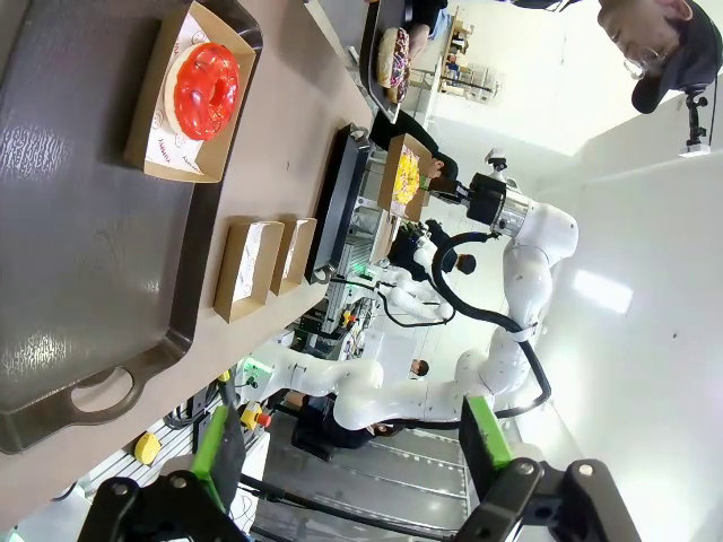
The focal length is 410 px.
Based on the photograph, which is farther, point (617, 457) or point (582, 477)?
point (617, 457)

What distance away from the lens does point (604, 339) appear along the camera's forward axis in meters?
2.56

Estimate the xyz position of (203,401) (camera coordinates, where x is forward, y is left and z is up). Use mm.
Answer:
(907, 378, -303)

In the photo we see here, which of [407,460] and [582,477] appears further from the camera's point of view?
[407,460]

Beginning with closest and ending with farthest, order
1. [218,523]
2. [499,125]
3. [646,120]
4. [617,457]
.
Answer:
[218,523] < [617,457] < [646,120] < [499,125]

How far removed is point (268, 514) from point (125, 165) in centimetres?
438.6

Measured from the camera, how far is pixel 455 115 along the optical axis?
4.50 metres

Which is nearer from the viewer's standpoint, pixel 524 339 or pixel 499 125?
pixel 524 339

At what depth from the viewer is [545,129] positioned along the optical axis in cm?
432.2

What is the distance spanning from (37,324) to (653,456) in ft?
7.89

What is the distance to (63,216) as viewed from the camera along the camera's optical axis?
0.794 feet

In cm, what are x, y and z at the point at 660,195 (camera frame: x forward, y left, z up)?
(218.8, -201.0, 53.7)

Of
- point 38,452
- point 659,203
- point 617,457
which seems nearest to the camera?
point 38,452

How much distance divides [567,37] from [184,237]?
5.48 m

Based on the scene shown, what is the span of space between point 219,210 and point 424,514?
4492mm

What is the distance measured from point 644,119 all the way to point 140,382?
3531mm

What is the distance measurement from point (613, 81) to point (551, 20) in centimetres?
123.6

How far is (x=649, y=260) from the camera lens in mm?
2207

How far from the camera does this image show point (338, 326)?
115.02 inches

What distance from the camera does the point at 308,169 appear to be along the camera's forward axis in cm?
76.6

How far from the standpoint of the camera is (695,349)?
1.55 m

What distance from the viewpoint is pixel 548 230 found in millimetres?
773

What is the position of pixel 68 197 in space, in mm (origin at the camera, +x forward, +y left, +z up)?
(241, 213, 58)
